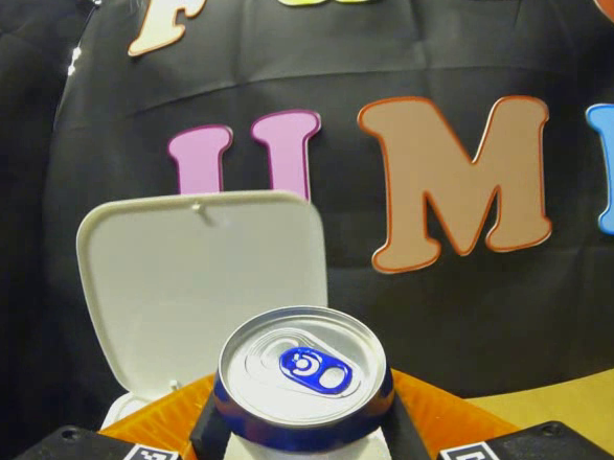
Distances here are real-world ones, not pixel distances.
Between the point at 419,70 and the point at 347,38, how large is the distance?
0.150 metres

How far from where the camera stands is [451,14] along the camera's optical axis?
1.459 feet

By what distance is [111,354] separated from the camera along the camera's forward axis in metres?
0.206

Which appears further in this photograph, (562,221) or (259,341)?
(562,221)

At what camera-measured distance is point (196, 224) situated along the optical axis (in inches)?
8.48

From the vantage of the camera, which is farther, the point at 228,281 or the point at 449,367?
the point at 449,367

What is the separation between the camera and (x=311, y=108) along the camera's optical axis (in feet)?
1.690

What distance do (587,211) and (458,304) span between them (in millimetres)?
298

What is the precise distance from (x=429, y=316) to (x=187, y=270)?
438 mm

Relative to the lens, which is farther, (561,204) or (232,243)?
(561,204)

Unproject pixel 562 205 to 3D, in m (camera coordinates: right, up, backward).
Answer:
(0.426, 0.041, -0.432)

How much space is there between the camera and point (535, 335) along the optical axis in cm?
47.4

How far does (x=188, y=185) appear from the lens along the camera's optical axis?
589mm

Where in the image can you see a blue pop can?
(303,381)

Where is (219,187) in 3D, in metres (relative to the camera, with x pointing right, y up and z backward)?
(-0.158, 0.085, -0.574)

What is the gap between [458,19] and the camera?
44.1cm

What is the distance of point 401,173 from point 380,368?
16.50 inches

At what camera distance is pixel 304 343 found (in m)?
0.111
